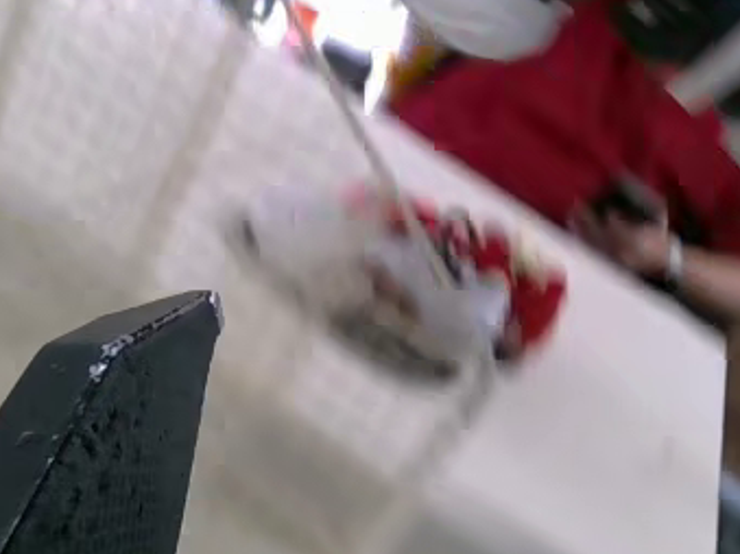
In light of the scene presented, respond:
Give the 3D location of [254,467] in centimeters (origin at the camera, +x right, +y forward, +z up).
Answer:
(-4.9, 37.6, -8.2)

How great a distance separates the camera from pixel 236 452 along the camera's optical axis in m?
0.379

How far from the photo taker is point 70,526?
2.65 inches

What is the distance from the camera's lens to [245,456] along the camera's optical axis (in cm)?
37.8

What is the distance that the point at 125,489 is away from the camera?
77 mm

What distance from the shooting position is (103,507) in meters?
0.072

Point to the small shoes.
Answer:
(394, 288)

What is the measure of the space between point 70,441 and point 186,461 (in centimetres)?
2.8

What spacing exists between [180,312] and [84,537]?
2.9 centimetres

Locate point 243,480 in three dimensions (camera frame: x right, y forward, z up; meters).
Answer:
(-0.052, 0.367, -0.085)

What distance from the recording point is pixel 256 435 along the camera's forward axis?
0.391 m

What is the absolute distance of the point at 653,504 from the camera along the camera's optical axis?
0.492 metres

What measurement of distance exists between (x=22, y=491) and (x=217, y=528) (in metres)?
0.292

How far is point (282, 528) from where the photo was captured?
0.353m
